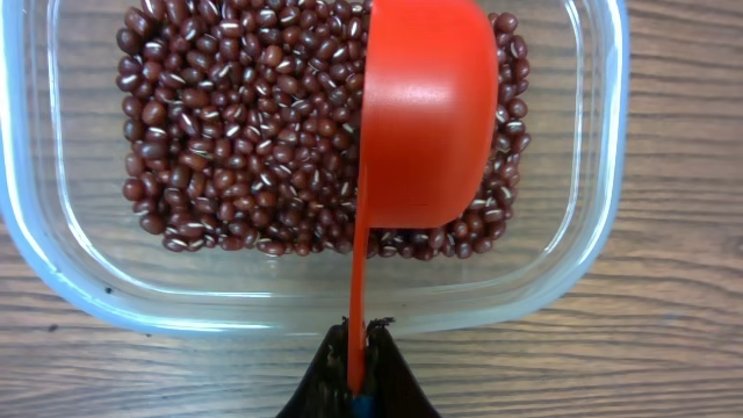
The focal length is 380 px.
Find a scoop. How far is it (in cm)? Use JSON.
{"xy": [432, 63], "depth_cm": 9.3}
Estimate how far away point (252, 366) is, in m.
0.171
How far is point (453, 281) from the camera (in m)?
0.180
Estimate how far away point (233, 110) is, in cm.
12.0
